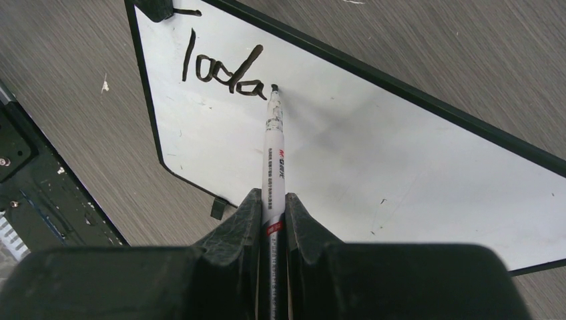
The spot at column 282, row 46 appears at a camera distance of 5.6 inches.
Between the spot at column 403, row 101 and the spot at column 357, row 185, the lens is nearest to the spot at column 403, row 101.
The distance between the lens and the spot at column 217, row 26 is 5.8 inches.
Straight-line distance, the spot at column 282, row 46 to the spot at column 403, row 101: 2.7 inches.
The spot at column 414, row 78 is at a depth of 11.9 inches.
